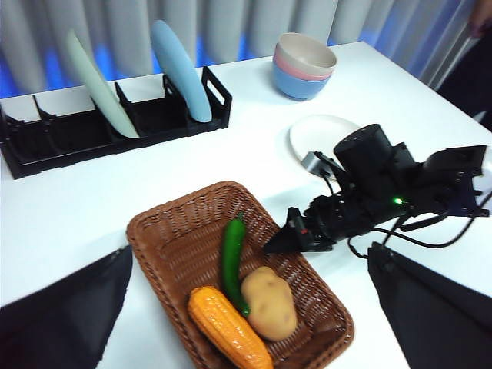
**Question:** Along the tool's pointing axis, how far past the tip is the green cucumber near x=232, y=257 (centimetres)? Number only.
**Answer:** 32.6

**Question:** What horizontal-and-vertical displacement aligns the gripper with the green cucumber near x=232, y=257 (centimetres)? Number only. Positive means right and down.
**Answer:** -2.8, +20.7

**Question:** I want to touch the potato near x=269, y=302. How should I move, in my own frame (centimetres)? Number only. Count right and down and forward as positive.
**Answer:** +2.2, +22.1, +24.5

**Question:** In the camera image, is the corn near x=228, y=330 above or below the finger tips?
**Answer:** below

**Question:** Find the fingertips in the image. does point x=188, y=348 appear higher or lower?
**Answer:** lower

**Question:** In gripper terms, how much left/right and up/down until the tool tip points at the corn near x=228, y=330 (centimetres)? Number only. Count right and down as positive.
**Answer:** -2.8, +23.6

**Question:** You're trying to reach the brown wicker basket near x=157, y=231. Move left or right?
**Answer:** left

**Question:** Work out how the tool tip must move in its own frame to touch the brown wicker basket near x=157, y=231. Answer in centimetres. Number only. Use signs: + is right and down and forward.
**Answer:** -14.0, +17.7, +35.0

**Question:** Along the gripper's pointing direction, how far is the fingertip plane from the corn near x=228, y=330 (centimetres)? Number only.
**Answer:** 21.4

